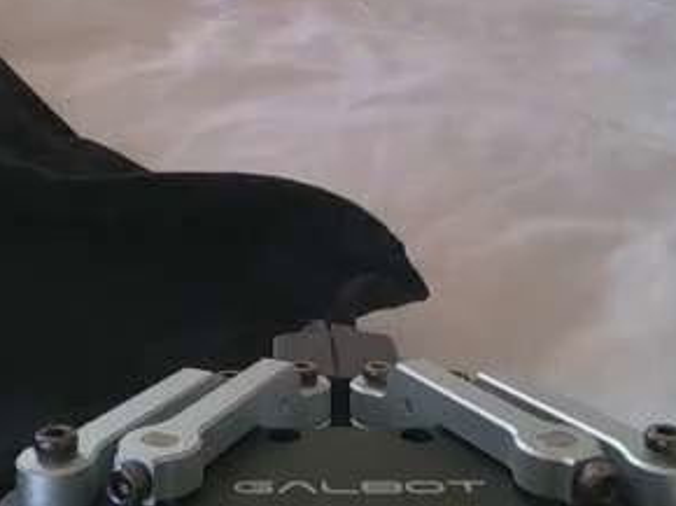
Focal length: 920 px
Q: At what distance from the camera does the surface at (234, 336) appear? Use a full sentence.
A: The surface at (234, 336) sits 31.5 centimeters from the camera.
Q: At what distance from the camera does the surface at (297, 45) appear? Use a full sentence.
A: The surface at (297, 45) sits 55.5 centimeters from the camera.
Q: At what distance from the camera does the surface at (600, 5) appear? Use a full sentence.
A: The surface at (600, 5) sits 76.9 centimeters from the camera.
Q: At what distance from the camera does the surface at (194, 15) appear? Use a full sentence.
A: The surface at (194, 15) sits 55.5 centimeters from the camera.
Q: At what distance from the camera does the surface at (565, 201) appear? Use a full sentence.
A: The surface at (565, 201) sits 46.3 centimeters from the camera.
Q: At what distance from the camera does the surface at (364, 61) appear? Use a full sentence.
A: The surface at (364, 61) sits 55.6 centimeters from the camera.
